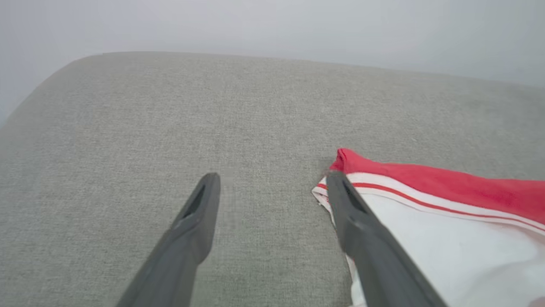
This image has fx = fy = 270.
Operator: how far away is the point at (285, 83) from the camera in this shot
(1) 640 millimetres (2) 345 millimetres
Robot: 2
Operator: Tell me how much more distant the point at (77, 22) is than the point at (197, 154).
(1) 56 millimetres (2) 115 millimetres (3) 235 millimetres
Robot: 3
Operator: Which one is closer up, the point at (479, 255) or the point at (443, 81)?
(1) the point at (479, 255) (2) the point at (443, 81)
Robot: 1
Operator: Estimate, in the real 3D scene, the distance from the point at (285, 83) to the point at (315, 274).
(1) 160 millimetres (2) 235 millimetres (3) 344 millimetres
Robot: 2
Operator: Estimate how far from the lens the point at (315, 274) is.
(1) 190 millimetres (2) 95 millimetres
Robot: 1
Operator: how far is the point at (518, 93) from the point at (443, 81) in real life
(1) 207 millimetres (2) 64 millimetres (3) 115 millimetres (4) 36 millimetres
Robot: 3
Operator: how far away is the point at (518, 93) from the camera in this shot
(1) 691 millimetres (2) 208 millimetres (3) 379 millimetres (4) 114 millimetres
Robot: 3
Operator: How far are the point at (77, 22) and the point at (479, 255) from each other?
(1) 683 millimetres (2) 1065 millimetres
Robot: 1
